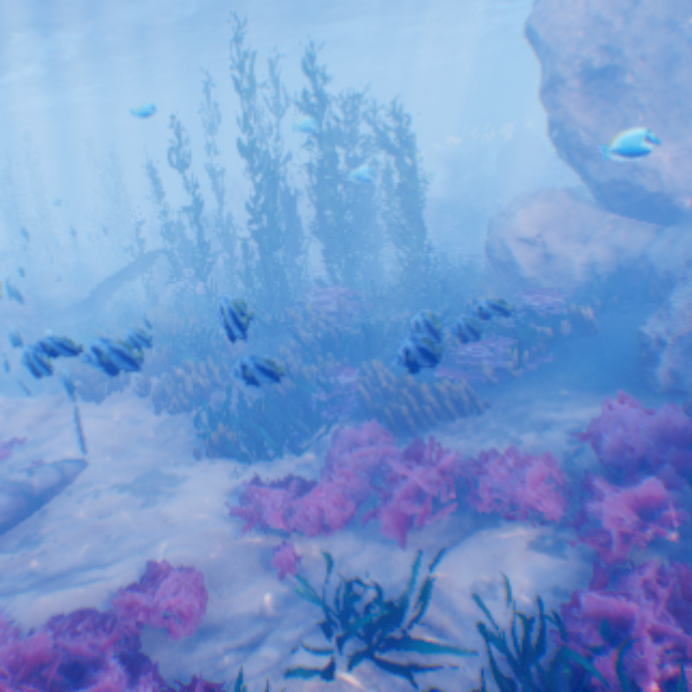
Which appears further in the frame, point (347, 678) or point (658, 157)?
point (658, 157)

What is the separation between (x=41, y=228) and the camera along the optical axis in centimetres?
3418

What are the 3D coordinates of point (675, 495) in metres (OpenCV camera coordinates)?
(3.34, 1.49, 8.21)

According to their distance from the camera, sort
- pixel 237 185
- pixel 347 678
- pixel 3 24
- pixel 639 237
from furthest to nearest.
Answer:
pixel 237 185 → pixel 3 24 → pixel 639 237 → pixel 347 678

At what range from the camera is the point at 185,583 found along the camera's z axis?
8.46m

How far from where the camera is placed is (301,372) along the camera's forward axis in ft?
47.1

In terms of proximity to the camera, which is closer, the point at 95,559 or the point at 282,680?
the point at 282,680

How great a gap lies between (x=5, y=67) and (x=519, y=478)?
35997 millimetres

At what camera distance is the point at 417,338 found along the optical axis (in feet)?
28.9

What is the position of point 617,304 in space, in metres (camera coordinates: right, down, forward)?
(5.08, -0.92, 14.45)

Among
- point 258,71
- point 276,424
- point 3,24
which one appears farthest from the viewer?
point 258,71

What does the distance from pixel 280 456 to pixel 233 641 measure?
4.87m

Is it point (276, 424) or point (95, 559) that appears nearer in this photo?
point (95, 559)

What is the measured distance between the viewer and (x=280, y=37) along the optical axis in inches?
1581

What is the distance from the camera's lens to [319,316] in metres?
15.7

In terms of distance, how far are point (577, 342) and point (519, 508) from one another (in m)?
5.64

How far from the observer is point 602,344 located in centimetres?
1300

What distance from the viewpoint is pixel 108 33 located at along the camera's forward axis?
30.6 meters

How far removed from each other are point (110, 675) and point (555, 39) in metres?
15.4

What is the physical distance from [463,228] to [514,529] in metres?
22.9

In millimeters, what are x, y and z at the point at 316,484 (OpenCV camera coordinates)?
(-502, 1922, 10171)

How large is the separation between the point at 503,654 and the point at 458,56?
6823 centimetres

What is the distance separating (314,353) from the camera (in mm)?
14558
